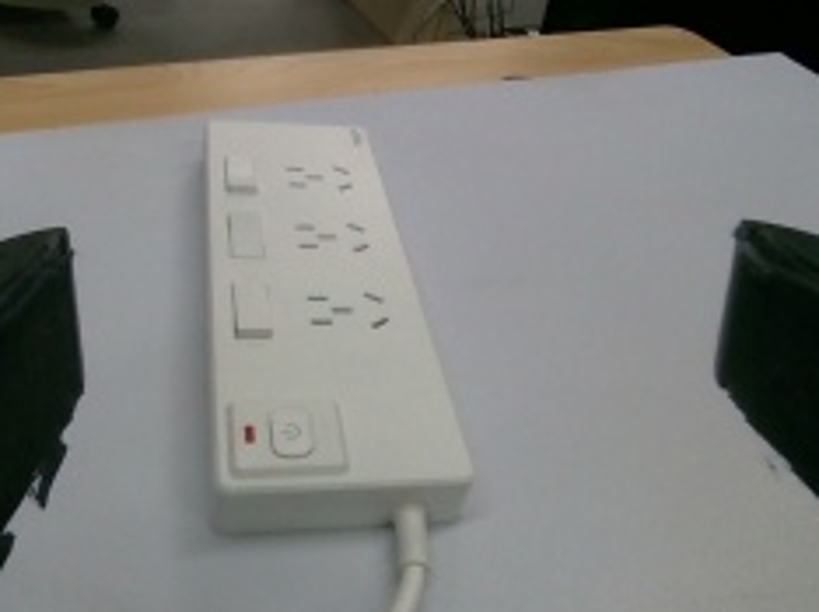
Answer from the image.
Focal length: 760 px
Operator: Width across the strip at (306, 306), please. Give it in centimeters.
Robot: 8.6 cm.
Operator: What's the depth of the strip at (306, 306) in this frame? Give it in centimeters.
Robot: 30.2 cm.
